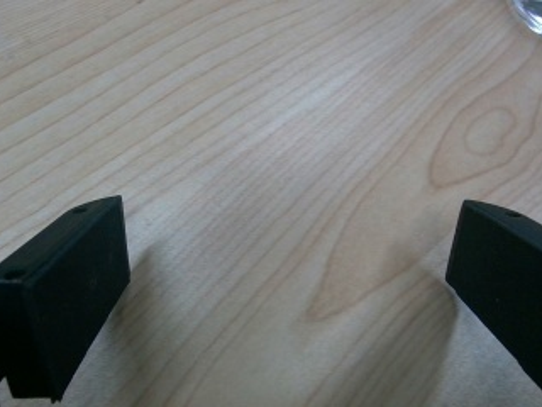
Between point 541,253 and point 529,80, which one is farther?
point 529,80

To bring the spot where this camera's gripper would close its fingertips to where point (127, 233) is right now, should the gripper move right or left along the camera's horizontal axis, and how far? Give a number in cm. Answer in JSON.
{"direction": "left", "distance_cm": 4.6}

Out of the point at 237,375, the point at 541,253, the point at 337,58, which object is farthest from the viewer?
the point at 337,58

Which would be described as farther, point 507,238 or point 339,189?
point 339,189

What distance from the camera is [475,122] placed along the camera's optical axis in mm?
128

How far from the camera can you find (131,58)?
0.13m

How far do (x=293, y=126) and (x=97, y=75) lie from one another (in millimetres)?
73

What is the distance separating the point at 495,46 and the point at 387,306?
0.375 ft

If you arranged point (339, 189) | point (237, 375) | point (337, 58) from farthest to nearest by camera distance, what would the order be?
point (337, 58)
point (339, 189)
point (237, 375)

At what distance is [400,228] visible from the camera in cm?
10.9

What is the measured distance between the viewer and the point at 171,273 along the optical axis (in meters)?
0.10

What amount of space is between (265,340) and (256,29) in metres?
0.12

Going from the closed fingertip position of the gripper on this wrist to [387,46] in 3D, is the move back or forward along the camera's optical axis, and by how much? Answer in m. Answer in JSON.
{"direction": "forward", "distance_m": 0.030}

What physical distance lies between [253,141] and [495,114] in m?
0.09

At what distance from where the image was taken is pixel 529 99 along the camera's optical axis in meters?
0.13

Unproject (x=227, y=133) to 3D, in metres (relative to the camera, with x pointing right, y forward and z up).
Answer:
(-0.014, 0.121, 0.023)

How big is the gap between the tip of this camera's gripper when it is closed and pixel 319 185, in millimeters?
16

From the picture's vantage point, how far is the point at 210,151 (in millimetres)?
117

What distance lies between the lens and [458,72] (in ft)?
0.45

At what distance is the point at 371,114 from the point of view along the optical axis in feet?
0.42

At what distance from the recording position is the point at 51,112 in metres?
0.12

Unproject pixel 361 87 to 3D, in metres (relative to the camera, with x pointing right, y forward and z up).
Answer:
(0.032, 0.133, 0.042)

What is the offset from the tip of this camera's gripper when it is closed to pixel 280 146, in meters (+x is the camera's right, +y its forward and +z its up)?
(-0.002, 0.007, 0.025)

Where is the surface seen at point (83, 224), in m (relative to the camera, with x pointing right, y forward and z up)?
(-0.037, 0.071, -0.004)

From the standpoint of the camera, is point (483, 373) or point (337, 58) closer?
point (483, 373)

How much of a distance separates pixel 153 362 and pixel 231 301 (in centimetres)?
2.4

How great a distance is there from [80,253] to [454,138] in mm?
117
